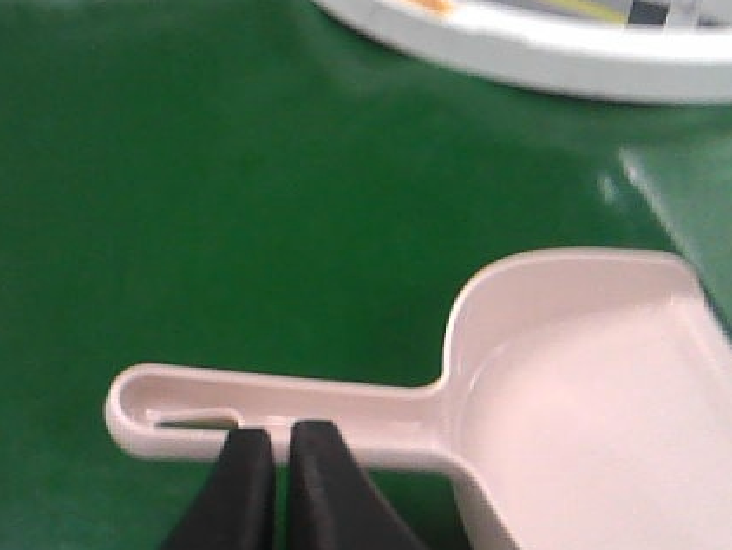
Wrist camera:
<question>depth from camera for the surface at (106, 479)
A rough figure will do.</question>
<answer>roughly 36 centimeters</answer>
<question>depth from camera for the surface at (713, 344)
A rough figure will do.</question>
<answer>roughly 44 centimeters</answer>
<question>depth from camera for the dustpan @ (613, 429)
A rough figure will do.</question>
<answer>roughly 40 centimeters</answer>
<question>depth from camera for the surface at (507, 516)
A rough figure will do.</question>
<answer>roughly 36 centimeters</answer>
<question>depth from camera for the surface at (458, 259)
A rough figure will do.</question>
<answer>roughly 48 centimeters</answer>
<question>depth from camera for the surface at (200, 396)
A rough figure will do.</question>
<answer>roughly 29 centimeters</answer>
